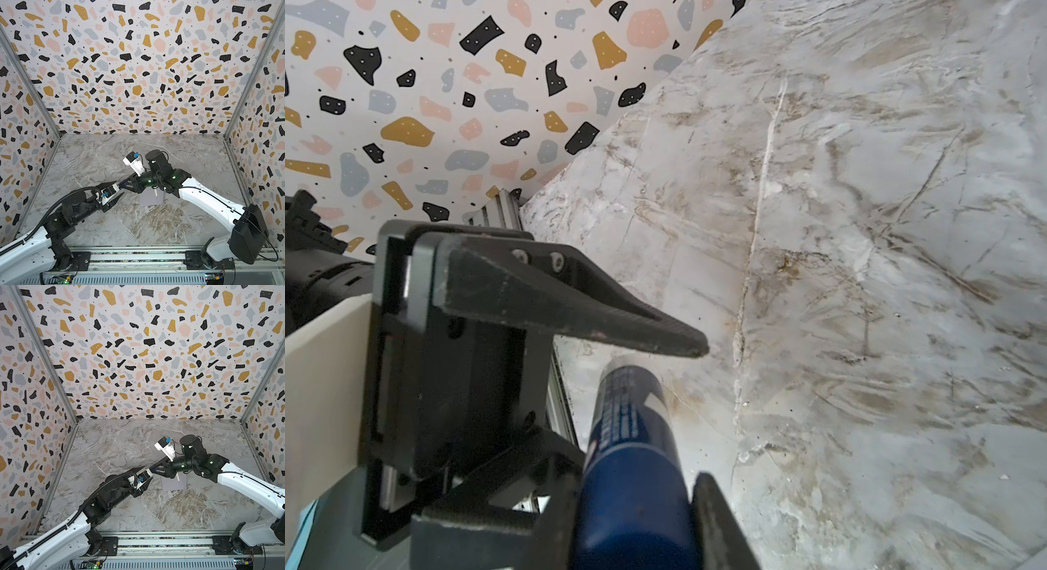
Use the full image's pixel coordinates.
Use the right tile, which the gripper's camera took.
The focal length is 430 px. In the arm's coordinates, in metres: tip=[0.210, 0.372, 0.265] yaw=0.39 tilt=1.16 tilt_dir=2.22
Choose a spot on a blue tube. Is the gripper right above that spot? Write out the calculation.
Blue tube: pixel (630, 416)
Going straight down, the gripper lands at: (834, 547)
Gap right in the image ~ -0.005 m
Gap up in the image ~ 0.018 m
Image right, in the arm's axes = (cos(yaw), sin(yaw)) = (cos(0.39), sin(0.39)) = (0.925, 0.380)
Image up, in the arm's axes = (-sin(yaw), cos(yaw)) = (-0.380, 0.925)
Move = gap right * image right + gap up * image up = -0.005 * (0.925, 0.380) + 0.018 * (-0.380, 0.925) = (-0.011, 0.015) m
Target = tip + move = (0.210, 0.372) + (-0.011, 0.015) = (0.199, 0.387) m
Distance to move = sqrt((-0.011)**2 + 0.015**2) = 0.019 m
Lined up (within 0.02 m)? 0.019 < 0.02, so yes
